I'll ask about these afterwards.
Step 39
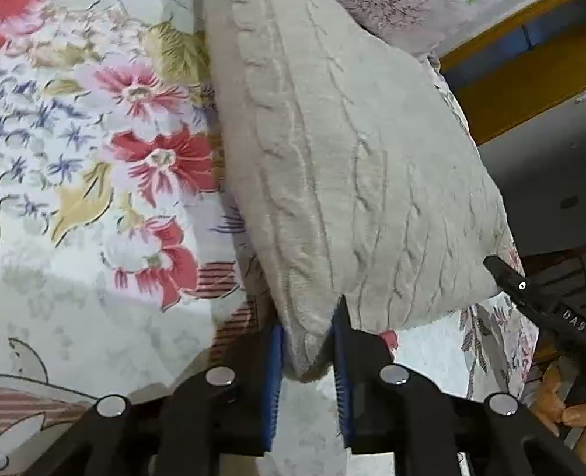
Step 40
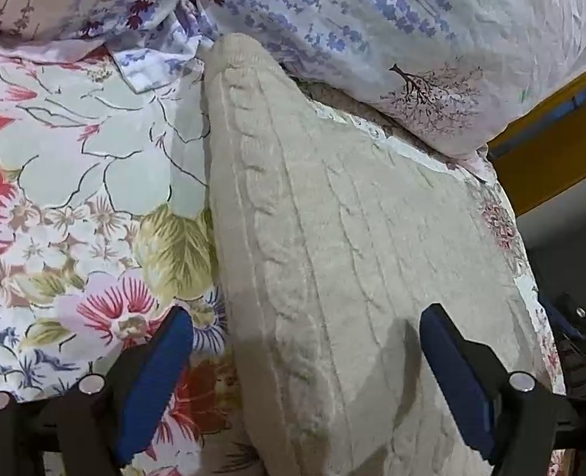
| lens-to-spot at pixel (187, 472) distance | 11 cm. |
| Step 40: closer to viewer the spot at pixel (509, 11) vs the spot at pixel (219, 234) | The spot at pixel (219, 234). |
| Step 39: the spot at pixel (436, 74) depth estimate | 55 cm. |
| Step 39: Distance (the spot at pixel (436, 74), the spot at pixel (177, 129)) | 57 cm. |
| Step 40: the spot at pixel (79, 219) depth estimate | 12 cm. |
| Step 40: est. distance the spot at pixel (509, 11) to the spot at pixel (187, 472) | 36 cm. |
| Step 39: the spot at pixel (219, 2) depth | 13 cm. |
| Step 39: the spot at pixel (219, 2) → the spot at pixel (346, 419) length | 16 cm. |
